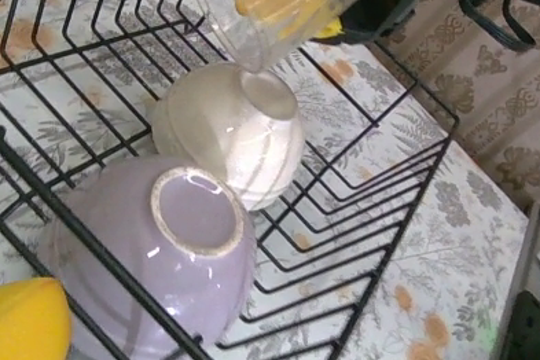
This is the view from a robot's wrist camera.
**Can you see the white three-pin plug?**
No

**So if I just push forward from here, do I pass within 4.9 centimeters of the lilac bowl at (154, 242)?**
No

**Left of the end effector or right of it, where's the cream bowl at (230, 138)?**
Left

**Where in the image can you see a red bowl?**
Not found

